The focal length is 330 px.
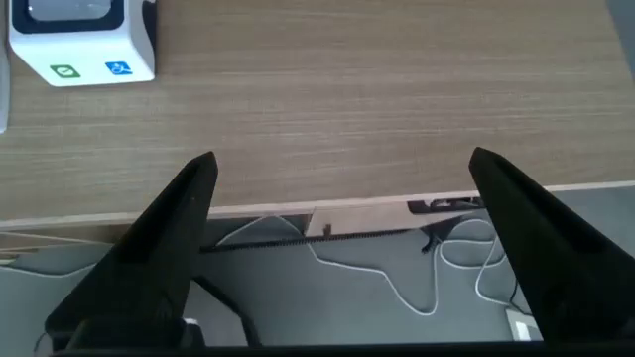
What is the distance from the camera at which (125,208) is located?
29.3cm
